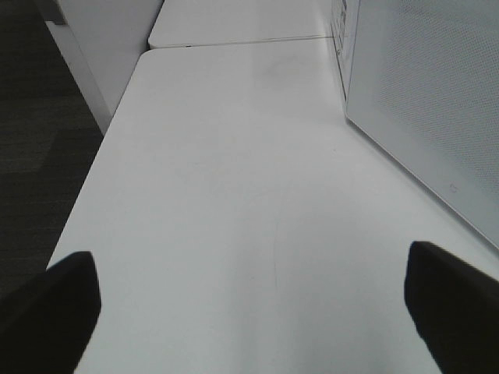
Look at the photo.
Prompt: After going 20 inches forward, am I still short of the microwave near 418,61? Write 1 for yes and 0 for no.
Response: 0

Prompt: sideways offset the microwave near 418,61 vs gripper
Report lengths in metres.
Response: 0.168 metres to the right

